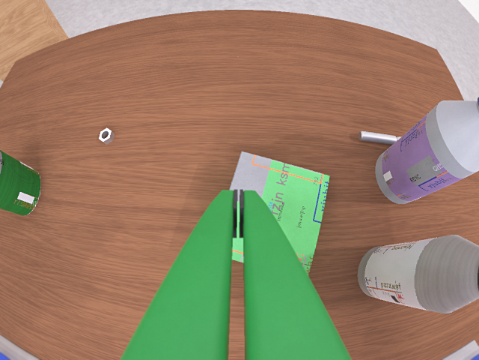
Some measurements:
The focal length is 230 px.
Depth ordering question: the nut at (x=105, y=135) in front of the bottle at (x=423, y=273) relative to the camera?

No.

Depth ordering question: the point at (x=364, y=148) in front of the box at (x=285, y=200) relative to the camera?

No.

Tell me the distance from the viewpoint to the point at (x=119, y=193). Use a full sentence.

The point at (x=119, y=193) appears at a camera distance of 22.4 cm.

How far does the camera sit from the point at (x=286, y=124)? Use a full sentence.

The distance between the lens and the point at (x=286, y=124) is 24.6 cm.

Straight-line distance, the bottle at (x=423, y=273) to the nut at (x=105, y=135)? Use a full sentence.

distance from the bottle at (x=423, y=273) to the nut at (x=105, y=135) is roughly 33.1 cm

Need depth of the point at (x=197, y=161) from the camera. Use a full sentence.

From the lens, the point at (x=197, y=161) is about 23.4 cm away.

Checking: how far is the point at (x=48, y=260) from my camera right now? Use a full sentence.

From the lens, the point at (x=48, y=260) is about 19.9 cm away.

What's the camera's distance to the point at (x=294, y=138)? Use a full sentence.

Measured from the camera, the point at (x=294, y=138) is 24.1 cm away.

